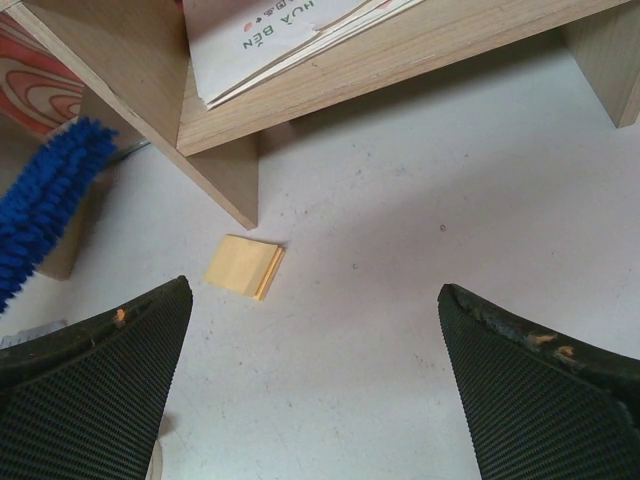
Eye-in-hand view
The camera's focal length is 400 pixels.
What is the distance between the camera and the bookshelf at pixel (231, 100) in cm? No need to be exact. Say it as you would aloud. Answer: twenty-nine centimetres
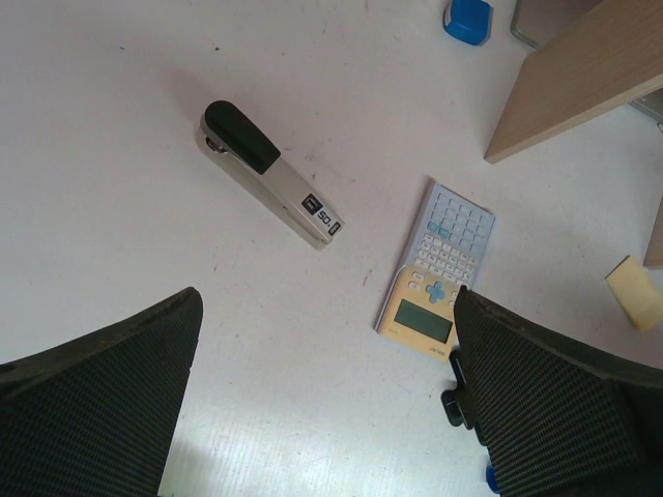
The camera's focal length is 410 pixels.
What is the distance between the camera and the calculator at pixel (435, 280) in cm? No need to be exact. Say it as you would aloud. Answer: thirty-nine centimetres
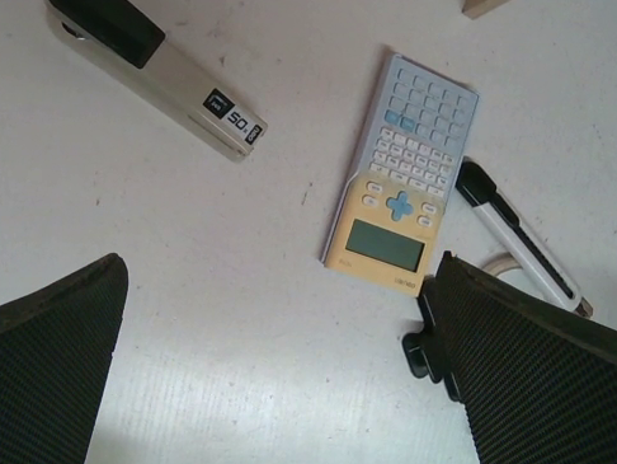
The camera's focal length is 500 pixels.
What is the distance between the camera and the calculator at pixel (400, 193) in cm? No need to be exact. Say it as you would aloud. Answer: thirty-six centimetres
